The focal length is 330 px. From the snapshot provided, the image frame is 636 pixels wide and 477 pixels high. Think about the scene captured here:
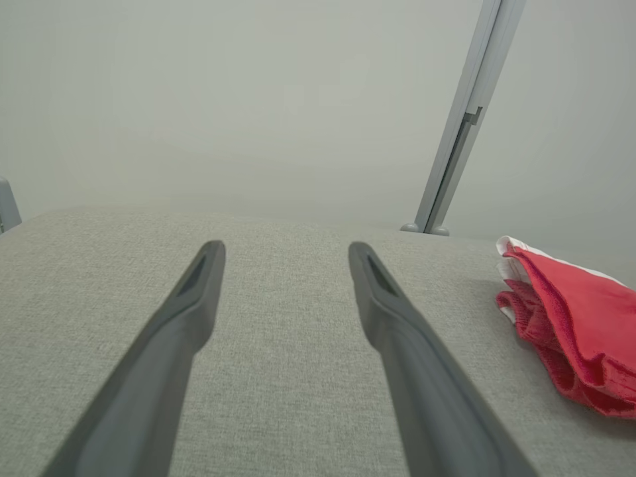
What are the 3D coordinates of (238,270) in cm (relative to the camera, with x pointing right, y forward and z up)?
(-7.7, 31.2, -3.1)

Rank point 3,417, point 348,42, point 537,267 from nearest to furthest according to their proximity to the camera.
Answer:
1. point 3,417
2. point 537,267
3. point 348,42

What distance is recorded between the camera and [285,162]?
681 millimetres

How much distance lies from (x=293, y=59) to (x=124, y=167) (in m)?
0.43

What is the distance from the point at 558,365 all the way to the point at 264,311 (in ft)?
0.74

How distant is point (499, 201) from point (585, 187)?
180 millimetres

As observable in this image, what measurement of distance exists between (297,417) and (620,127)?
32.47 inches

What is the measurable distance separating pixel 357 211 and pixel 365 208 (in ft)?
0.06

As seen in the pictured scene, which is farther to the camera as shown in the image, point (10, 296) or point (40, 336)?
point (10, 296)

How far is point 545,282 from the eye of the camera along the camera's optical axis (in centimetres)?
26.2

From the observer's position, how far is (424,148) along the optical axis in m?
0.67

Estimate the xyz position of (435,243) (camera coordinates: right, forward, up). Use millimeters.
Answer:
(149, 425, -6)

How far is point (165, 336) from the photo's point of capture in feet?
0.22

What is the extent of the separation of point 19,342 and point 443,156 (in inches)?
27.80

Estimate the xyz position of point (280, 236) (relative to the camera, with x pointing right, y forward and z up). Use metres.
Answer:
(-0.045, 0.386, 0.002)

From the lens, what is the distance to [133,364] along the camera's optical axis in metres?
0.06

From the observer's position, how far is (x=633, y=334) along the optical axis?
249 millimetres

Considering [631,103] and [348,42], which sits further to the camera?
[631,103]

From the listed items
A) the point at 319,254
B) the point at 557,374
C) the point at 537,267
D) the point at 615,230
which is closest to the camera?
the point at 557,374

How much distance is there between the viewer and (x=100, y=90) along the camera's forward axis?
1.983 feet

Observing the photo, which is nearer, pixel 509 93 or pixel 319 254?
pixel 319 254

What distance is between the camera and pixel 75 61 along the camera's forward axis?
0.58 m

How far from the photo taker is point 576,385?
8.72 inches
